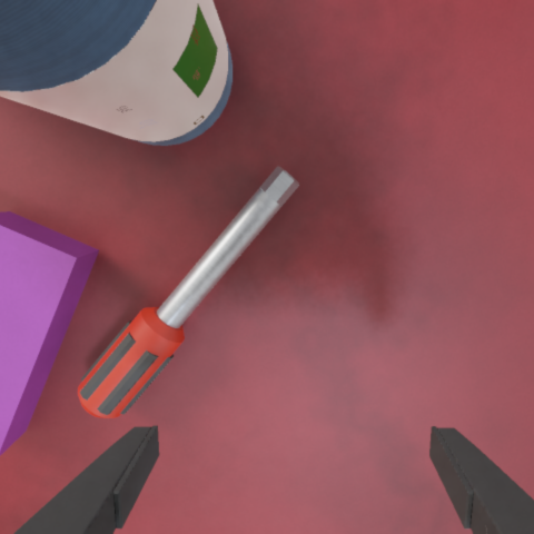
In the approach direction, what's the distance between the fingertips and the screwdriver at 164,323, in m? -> 0.034 metres
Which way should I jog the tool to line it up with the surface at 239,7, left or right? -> left
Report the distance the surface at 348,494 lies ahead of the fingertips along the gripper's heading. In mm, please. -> 52 millimetres
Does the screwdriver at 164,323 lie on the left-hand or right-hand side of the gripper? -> left
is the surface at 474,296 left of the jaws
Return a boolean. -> false
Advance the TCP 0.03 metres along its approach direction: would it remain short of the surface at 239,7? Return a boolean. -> true
